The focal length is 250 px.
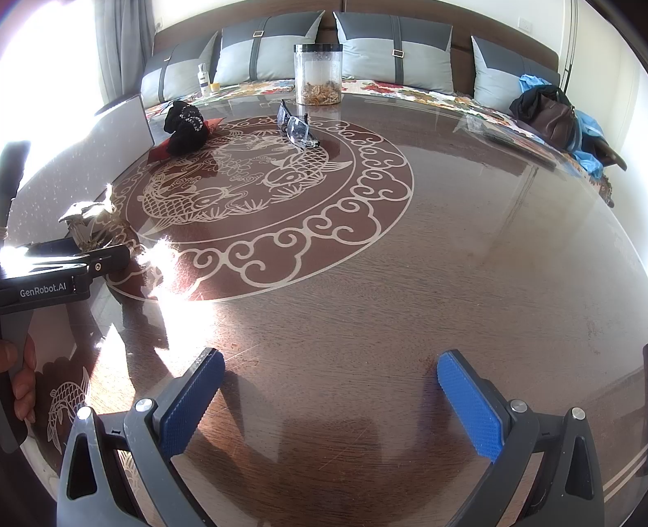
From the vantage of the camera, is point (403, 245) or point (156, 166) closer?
point (403, 245)

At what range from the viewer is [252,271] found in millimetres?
145

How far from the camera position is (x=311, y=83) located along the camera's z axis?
353mm

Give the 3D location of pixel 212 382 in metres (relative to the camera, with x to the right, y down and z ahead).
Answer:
(-0.049, 0.051, 0.093)

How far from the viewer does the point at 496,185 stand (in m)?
0.215

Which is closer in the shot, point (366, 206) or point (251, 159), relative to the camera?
point (366, 206)

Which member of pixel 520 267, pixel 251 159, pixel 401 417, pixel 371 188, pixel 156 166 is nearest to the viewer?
pixel 401 417

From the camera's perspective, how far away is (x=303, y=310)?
12.8 centimetres

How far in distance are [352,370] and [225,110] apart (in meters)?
0.498

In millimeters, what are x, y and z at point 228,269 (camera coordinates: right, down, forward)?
(-58, 3, 147)

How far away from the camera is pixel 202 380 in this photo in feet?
0.274

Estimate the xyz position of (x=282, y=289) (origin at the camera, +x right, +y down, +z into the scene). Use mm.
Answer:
(-23, 14, 137)

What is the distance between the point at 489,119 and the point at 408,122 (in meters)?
0.678

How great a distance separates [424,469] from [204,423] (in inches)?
3.97

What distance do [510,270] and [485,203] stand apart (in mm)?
79

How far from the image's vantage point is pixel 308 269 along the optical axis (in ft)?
0.478

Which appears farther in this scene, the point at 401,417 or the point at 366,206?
the point at 366,206

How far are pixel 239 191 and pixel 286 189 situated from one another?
0.135 feet

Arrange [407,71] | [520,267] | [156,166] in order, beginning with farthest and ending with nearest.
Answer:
1. [407,71]
2. [156,166]
3. [520,267]

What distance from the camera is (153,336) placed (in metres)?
0.116

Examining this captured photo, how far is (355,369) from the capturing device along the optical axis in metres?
0.108

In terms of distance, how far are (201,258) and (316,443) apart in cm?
12.9

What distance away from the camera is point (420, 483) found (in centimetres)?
7.0
